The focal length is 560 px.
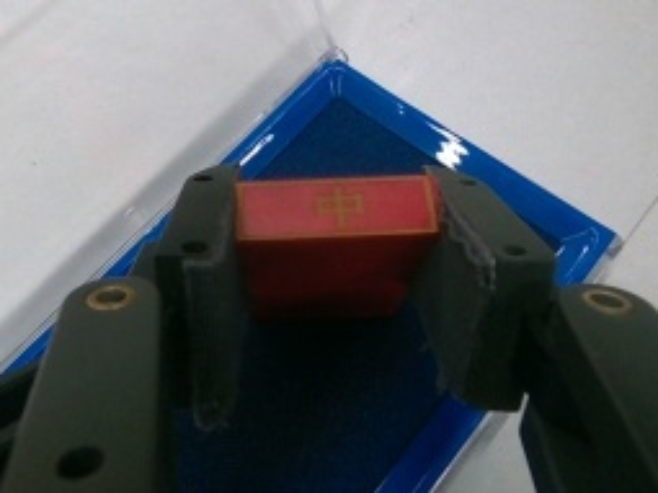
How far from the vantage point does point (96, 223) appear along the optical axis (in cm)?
14.7

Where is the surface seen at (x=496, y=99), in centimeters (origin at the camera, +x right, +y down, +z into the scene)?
(4.7, -4.2, 16.5)

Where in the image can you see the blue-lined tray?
(545, 228)

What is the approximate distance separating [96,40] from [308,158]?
88mm

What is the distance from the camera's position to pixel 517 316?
79mm

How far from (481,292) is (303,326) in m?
0.052

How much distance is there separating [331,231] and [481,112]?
0.317ft

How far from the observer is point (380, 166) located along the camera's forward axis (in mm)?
139

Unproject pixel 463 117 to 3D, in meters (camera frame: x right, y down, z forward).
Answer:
(0.037, -0.036, 0.162)

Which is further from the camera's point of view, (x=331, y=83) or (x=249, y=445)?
(x=331, y=83)

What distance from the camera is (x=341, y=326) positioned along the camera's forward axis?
4.77 inches

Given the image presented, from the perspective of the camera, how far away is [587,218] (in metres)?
0.130

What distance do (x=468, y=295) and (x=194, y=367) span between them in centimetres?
4.1

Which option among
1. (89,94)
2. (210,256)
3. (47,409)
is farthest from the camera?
(89,94)

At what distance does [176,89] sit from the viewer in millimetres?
166

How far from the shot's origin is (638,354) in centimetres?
6.6

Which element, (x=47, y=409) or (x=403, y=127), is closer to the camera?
(x=47, y=409)

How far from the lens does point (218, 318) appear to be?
7.6cm
